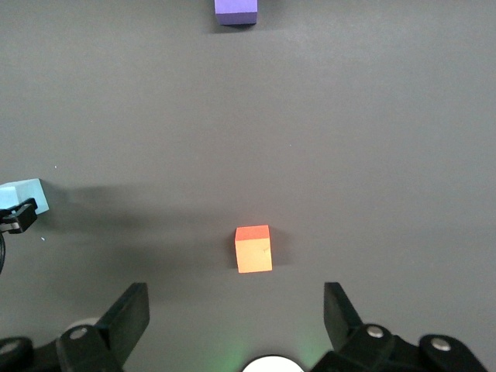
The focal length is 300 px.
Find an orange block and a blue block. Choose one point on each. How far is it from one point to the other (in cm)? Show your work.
Orange block: pixel (253, 250), depth ≈ 52.0 cm
Blue block: pixel (25, 195), depth ≈ 50.5 cm
Offset across the image ≈ 39.9 cm
Depth offset = 52.0 - 50.5 = 1.5 cm
Straight-line distance = √(offset across the image² + depth offset²) = √(39.9² + 1.5²) = 39.9 cm
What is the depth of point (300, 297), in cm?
60.2
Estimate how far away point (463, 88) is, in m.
0.499
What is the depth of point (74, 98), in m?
0.507
